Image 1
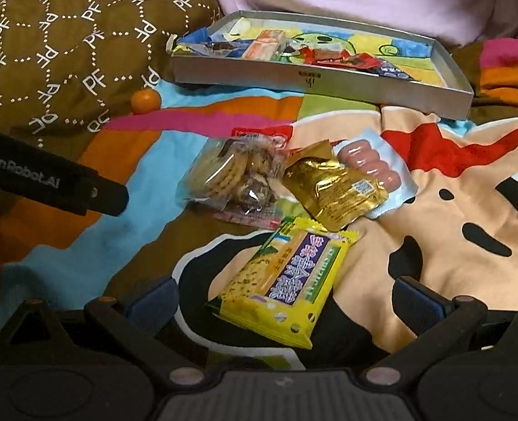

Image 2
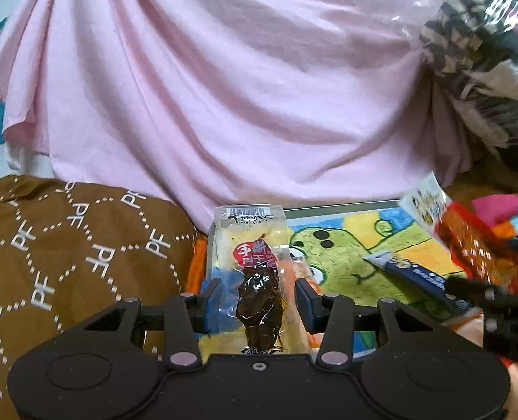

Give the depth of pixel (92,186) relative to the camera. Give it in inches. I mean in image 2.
10.9in.
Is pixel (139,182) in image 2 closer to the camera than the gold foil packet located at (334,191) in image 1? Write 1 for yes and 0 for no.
0
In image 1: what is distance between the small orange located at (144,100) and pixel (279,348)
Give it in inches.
12.2in.
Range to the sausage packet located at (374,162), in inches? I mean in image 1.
11.2in.
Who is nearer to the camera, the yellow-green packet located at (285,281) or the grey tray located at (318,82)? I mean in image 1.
The yellow-green packet.
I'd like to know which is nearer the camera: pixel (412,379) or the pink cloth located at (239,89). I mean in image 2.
Pixel (412,379).
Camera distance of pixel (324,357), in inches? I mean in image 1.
6.1in.
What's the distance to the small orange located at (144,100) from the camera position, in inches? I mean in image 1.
14.0in.
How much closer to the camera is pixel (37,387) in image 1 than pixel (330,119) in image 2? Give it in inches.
14.0in.
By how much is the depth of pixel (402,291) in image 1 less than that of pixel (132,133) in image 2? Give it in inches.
8.7in.
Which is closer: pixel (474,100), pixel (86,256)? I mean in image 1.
Pixel (86,256).
